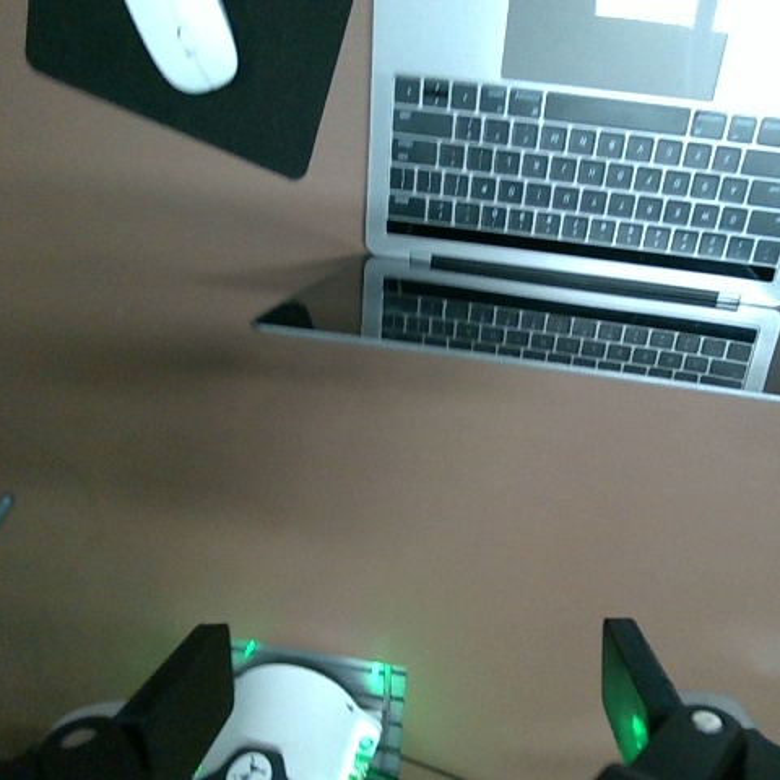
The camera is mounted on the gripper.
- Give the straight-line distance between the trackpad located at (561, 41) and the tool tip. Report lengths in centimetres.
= 36.8
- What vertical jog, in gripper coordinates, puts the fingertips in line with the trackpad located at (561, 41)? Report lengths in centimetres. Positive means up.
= 26.2
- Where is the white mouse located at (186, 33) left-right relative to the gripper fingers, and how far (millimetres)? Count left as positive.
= 163
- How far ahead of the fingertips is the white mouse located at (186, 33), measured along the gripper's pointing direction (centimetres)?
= 25.5
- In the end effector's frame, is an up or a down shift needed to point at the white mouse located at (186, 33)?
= up
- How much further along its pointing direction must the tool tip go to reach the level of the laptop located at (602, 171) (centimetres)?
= 27.0
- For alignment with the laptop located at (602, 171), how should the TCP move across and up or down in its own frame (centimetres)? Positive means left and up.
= -10.4, 18.9
